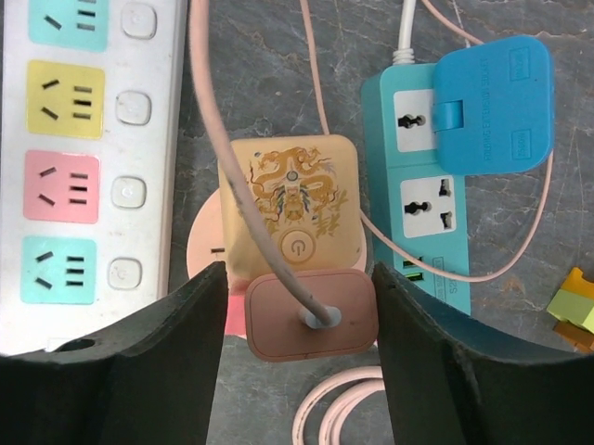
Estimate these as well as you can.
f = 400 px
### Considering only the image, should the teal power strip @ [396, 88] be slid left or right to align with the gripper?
left

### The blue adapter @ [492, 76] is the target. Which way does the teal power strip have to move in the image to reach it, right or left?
right

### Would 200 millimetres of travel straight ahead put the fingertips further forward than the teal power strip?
yes

